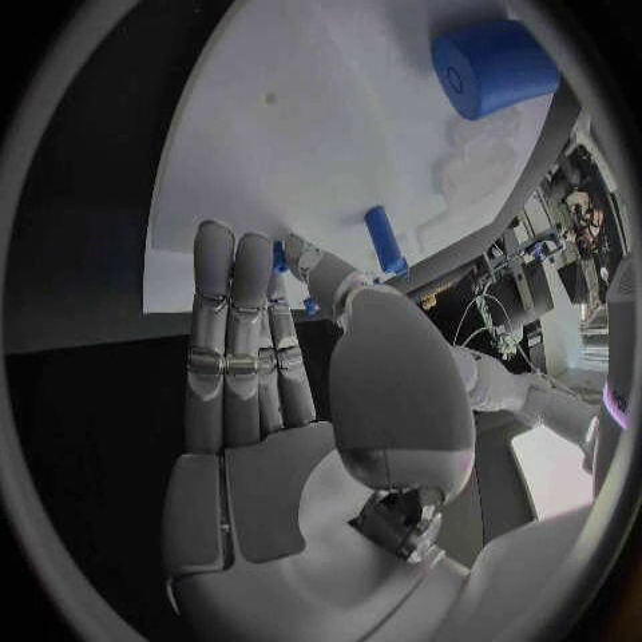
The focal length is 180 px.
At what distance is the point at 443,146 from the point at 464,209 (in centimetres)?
12.2

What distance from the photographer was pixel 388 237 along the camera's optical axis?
10.5 cm

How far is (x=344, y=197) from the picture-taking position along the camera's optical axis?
0.355ft

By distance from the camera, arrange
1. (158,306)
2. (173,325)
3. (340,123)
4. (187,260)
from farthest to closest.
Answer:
1. (173,325)
2. (158,306)
3. (187,260)
4. (340,123)

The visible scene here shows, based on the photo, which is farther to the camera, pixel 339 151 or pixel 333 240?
pixel 333 240

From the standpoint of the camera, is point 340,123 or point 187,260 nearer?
point 340,123

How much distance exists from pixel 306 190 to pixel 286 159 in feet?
0.076

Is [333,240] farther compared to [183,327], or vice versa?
[183,327]

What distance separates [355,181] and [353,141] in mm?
27

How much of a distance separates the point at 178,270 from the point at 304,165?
10.6 centimetres

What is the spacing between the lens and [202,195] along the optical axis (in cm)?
6.9

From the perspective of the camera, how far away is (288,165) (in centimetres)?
7.5

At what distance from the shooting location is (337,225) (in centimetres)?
13.6

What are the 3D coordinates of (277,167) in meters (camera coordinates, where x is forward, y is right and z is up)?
(0.075, -0.018, 0.059)

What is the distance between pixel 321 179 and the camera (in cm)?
9.0

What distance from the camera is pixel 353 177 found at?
0.094 m

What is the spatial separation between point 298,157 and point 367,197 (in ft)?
0.201

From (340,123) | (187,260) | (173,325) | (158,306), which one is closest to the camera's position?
(340,123)

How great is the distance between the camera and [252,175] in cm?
7.3

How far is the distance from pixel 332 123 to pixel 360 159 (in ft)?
0.091

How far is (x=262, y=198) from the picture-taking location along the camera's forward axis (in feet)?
0.289

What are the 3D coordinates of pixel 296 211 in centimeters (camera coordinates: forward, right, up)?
(10.7, -1.2, 5.6)

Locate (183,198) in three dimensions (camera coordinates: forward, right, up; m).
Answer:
(0.065, -0.063, 0.047)
